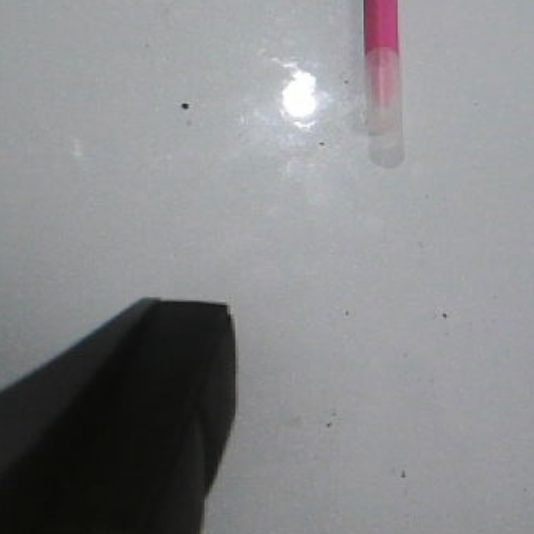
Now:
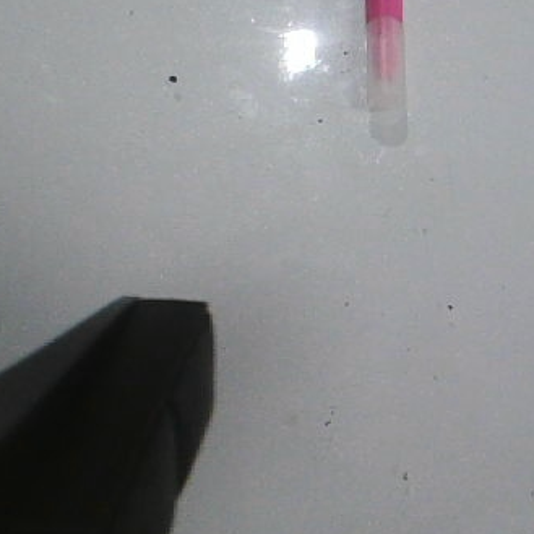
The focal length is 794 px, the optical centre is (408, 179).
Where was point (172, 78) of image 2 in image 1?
[184, 106]
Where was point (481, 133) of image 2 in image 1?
[472, 156]
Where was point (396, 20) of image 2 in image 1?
[393, 51]
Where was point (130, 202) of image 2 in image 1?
[143, 219]
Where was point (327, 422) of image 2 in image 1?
[327, 425]
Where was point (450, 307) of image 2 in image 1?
[444, 316]
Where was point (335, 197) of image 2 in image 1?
[335, 214]
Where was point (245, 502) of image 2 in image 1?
[250, 500]
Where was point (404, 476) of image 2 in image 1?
[401, 475]
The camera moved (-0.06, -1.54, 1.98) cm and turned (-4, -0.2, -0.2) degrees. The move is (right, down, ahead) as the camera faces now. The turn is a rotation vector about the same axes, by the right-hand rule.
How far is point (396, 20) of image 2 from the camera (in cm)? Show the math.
In image 1: (393, 51)
Lens distortion: small
Without the rotation = (393, 51) rotated by (4, 0.2, 0.2) degrees = (396, -7)
Shift in y = -7 - 20 = -27 px
Pixels from centre = -7 - 179 = -186 px
Depth = (focal length · move down - pixels from centre · move ahead) / shift = (794 · (-1.54) - (-186) · 1.98) / (-27) = (-1222.76 - (-368.28)) / (-27) = -854.48 / (-27) = 31.6 cm
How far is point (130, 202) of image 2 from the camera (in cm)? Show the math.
In image 1: (143, 219)
Lens distortion: small
Without the rotation = (143, 219) rotated by (4, 0.2, 0.2) degrees = (146, 163)
Shift in y = 163 - 202 = -39 px
Pixels from centre = 163 - 179 = -16 px
Depth = (focal length · move down - pixels from centre · move ahead) / shift = (794 · (-1.54) - (-16) · 1.98) / (-39) = (-1222.76 - (-31.68)) / (-39) = -1191.08 / (-39) = 30.5 cm
